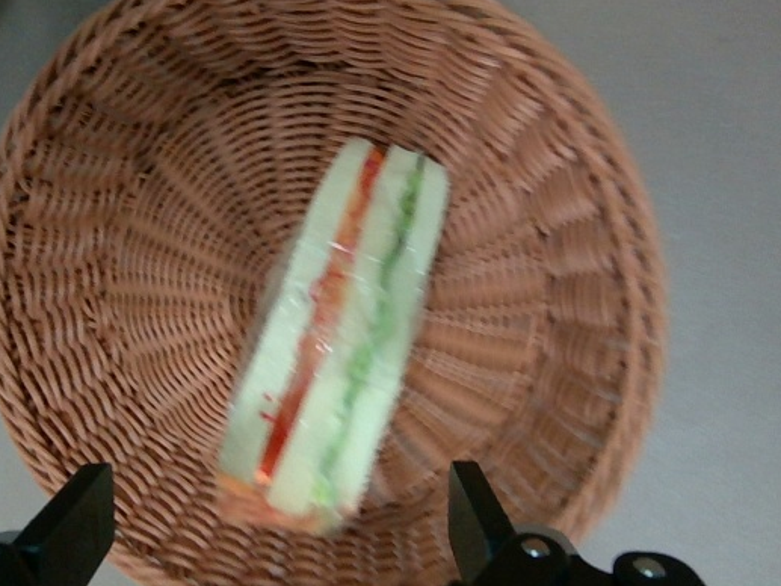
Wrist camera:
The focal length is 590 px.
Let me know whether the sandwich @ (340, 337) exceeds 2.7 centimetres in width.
yes
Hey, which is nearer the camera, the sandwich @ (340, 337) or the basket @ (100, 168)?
Between the sandwich @ (340, 337) and the basket @ (100, 168), the one more in the foreground is the sandwich.
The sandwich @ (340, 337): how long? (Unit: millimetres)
Measured end to end, the sandwich @ (340, 337) is approximately 153 millimetres.
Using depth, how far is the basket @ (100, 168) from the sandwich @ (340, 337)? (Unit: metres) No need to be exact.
The real-world distance between the basket @ (100, 168) and the sandwich @ (340, 337) is approximately 0.15 metres.
